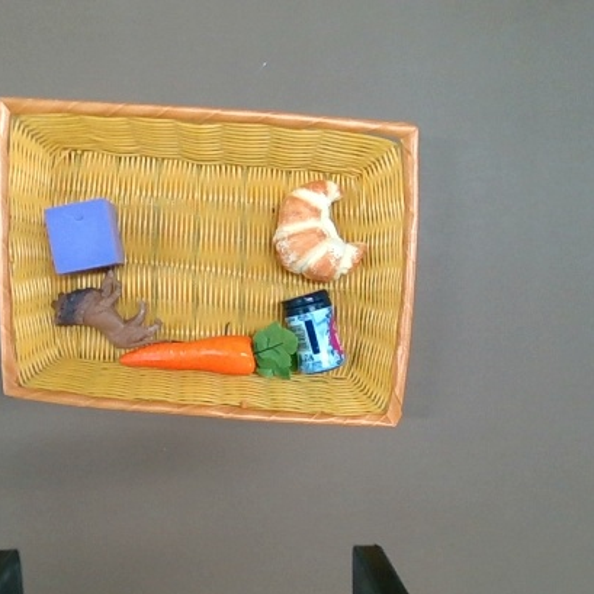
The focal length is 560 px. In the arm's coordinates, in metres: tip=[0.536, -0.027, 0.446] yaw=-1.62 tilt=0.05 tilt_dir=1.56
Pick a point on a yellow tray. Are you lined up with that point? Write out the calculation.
Yellow tray: pixel (202, 116)
Spot straight below the gripper: (233, 362)
Gap right in the picture ≈ -0.023 m
Gap up in the picture ≈ 0.229 m
Picture right, in the arm's axes = (cos(yaw), sin(yaw)) = (cos(-1.62), sin(-1.62)) = (-0.049, -0.999)
Picture up, in the arm's axes = (-sin(yaw), cos(yaw)) = (0.999, -0.049)
Move = gap right · picture right + gap up · picture up = -0.023 · (-0.049, -0.999) + 0.229 · (0.999, -0.049) = (0.230, 0.012) m
New position = tip + move = (0.536, -0.027) + (0.230, 0.012) = (0.766, -0.015) m
Length of the move = √(0.230² + 0.012²) = 0.230 m
Lined up (within 0.02 m)? 0.230 ≥ 0.02, so no
